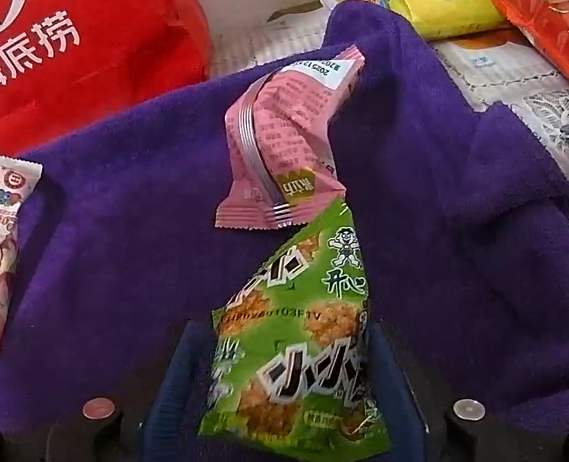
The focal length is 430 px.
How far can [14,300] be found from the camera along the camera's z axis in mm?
204

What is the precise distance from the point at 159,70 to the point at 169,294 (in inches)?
6.34

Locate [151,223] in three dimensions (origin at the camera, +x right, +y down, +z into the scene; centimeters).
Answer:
(-6.9, -0.4, 21.3)

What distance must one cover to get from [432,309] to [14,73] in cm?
28.4

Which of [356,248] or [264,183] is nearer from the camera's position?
[356,248]

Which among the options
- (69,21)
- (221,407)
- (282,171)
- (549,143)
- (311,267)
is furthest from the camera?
(69,21)

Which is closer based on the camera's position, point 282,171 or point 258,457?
point 258,457

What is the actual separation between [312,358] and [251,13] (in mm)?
336

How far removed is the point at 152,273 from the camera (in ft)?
0.636

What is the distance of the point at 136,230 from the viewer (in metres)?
0.213

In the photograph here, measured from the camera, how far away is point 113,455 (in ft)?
0.219

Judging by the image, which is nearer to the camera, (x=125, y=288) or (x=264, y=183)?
(x=264, y=183)

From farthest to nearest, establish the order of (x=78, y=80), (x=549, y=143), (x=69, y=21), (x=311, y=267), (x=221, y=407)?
(x=78, y=80), (x=69, y=21), (x=549, y=143), (x=311, y=267), (x=221, y=407)

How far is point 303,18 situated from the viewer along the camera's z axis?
0.327m

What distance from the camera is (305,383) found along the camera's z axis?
0.104m

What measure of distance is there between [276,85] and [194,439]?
0.143 m

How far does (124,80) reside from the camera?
0.261 metres

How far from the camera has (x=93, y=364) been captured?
0.170 meters

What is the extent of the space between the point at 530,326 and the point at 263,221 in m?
0.114

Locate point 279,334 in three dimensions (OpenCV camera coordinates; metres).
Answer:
(-0.001, 0.027, 0.109)

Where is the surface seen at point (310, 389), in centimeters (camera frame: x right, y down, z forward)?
(0.7, 4.1, 10.4)

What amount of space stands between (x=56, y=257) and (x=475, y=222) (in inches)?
8.37

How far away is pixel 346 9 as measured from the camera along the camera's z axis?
0.227m
